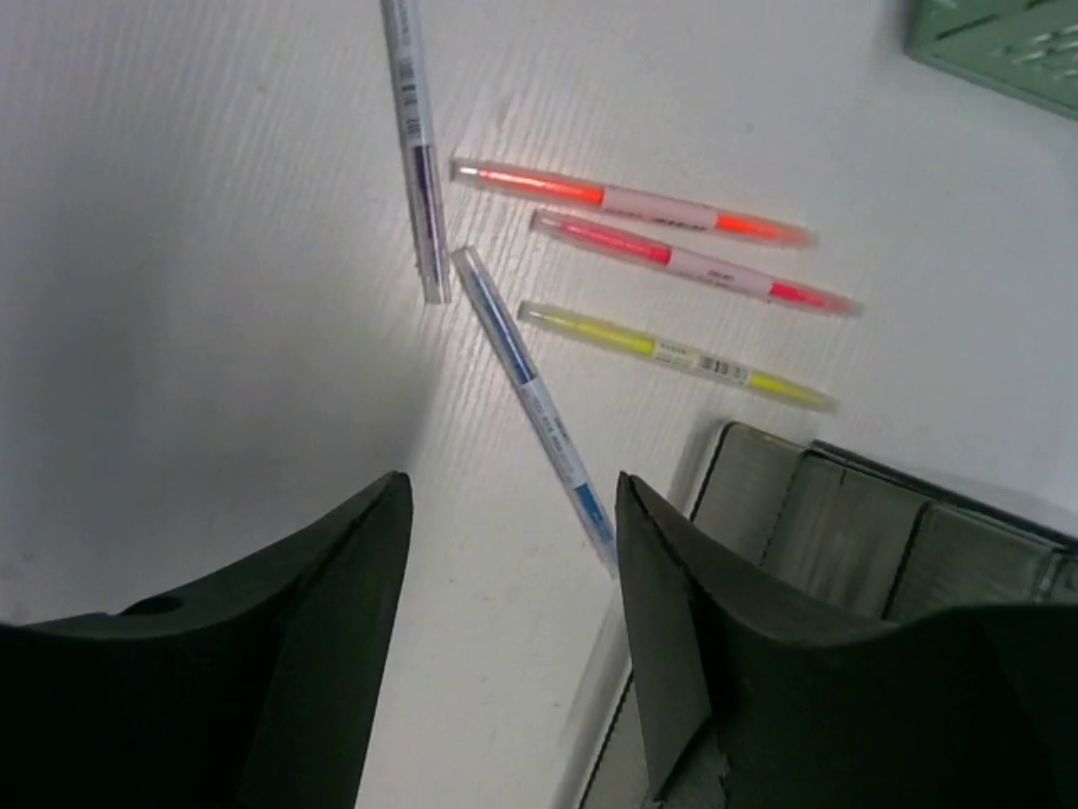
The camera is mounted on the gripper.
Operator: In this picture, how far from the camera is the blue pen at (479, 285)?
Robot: 23.9 centimetres
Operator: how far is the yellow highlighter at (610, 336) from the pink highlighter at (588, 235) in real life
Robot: 3.9 centimetres
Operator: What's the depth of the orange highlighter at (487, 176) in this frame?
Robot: 23.1 centimetres
